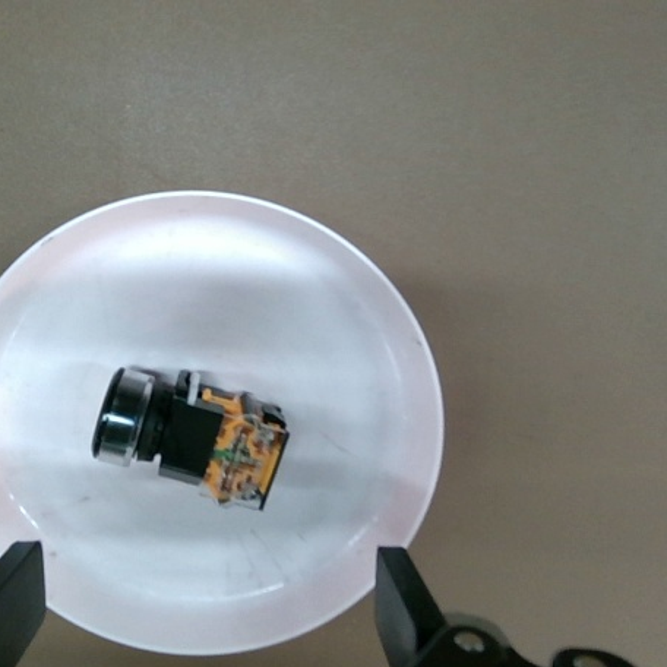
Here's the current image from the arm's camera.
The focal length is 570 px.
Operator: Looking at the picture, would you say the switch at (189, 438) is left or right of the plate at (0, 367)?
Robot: Right.
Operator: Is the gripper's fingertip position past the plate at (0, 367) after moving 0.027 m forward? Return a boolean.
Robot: False
